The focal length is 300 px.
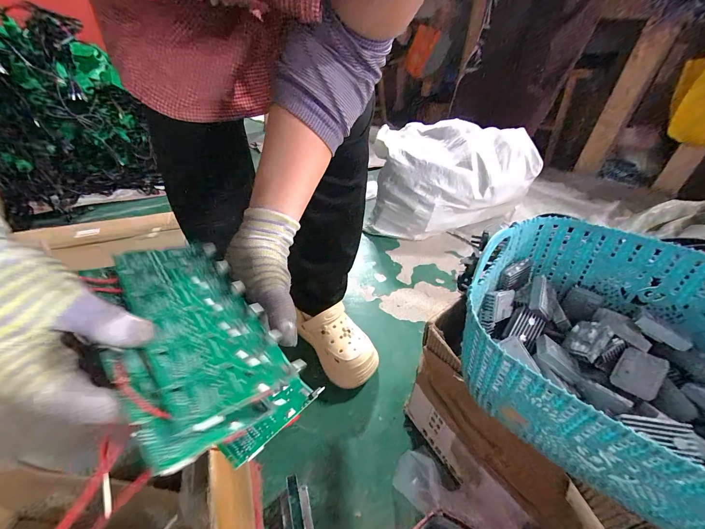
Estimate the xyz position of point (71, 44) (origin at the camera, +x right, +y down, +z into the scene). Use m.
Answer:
(-0.966, -0.756, 1.026)

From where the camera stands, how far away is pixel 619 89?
132.5cm

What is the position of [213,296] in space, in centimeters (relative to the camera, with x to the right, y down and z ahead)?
(-12.6, 2.9, 27.0)

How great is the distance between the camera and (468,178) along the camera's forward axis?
0.910 meters

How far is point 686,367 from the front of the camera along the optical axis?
28.7 cm

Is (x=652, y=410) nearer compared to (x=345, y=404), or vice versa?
(x=652, y=410)

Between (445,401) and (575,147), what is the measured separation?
64.29 inches

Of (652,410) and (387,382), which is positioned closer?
(652,410)

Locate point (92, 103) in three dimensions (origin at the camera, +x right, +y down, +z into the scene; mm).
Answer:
(-938, -581, 1078)

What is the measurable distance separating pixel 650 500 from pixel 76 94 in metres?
1.632

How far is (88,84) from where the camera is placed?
107.2cm

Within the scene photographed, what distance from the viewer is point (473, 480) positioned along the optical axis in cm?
43.3

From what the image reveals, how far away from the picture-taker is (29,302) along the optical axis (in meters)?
0.175

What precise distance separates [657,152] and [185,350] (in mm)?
1934

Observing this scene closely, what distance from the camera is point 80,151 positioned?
3.521ft

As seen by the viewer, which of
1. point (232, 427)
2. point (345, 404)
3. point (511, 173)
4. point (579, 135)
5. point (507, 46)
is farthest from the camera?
point (579, 135)

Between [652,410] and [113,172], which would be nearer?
[652,410]

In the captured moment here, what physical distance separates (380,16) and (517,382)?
321 mm

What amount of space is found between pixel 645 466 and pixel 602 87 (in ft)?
6.045

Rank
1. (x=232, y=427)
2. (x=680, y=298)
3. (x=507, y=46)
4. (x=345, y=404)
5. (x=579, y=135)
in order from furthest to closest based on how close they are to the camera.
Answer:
(x=579, y=135)
(x=507, y=46)
(x=345, y=404)
(x=680, y=298)
(x=232, y=427)

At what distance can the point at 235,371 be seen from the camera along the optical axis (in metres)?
0.214

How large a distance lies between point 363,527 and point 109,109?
4.922ft

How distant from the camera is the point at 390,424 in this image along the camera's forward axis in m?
0.546
